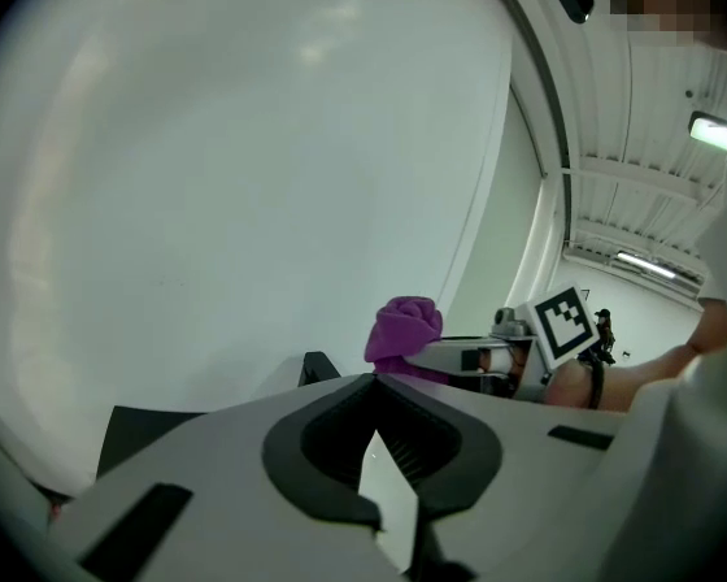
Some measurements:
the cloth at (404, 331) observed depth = 18 centimeters
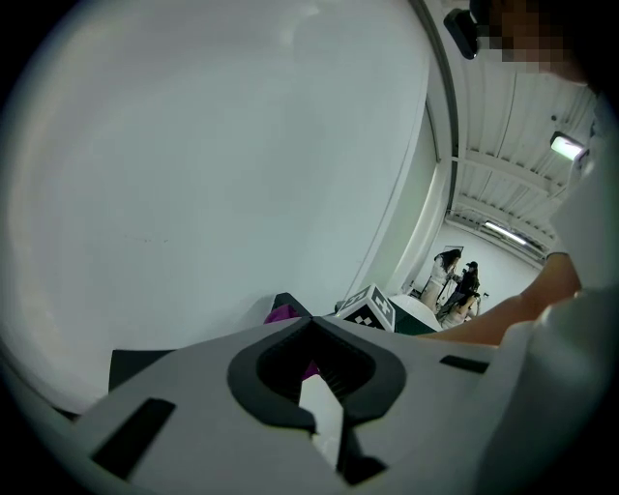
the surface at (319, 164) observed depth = 29 centimeters
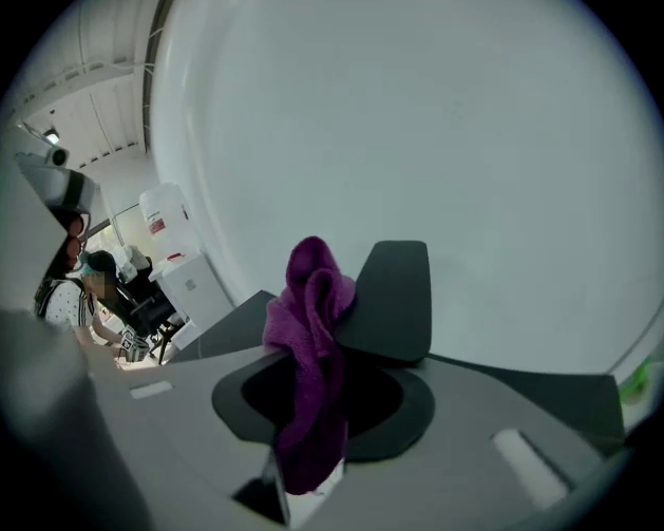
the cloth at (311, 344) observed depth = 9 centimeters
